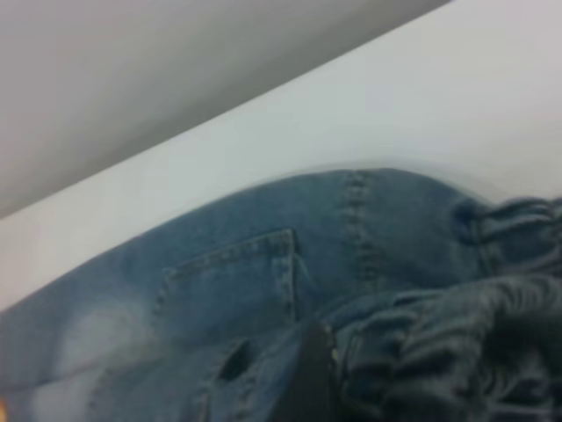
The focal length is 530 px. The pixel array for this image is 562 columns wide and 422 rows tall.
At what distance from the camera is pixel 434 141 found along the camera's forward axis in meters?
0.22

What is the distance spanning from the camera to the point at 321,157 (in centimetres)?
26.3

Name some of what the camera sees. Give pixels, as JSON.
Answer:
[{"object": "back pocket", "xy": [234, 281]}]

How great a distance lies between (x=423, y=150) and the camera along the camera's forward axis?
0.735ft

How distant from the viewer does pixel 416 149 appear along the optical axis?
0.23 m

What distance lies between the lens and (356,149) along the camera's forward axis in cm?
24.9

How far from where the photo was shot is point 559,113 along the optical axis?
18.6 cm

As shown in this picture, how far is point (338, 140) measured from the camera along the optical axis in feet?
0.85

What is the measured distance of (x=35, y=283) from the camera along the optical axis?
464mm
